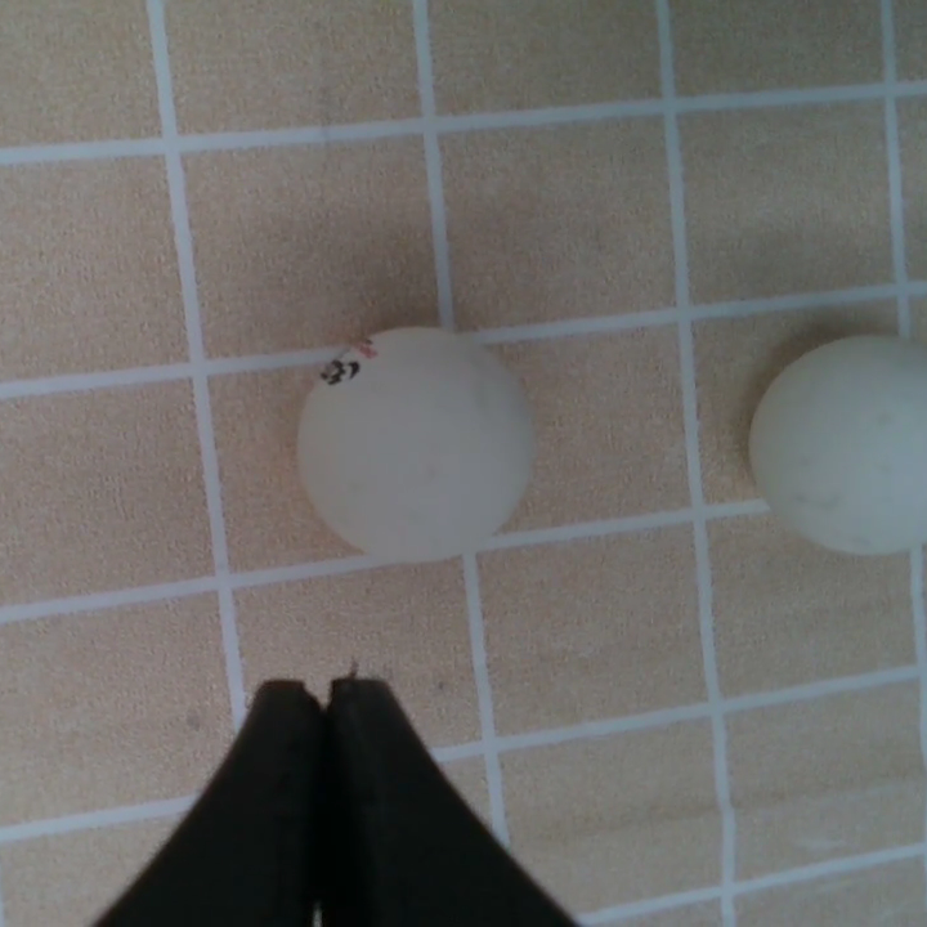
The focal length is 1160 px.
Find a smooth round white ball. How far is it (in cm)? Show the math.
Position in the image: (417, 433)
Opposite edges: (298, 445), (533, 445)
Span in the image = 533 - 298 = 235 px
Physical span ~ 3.8 cm
Depth = focal length * physical span / span in the image = 1160 * 3.8 / 235 = 18.8 cm
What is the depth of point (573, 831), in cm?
22.8
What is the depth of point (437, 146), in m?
0.212
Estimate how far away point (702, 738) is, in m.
0.232
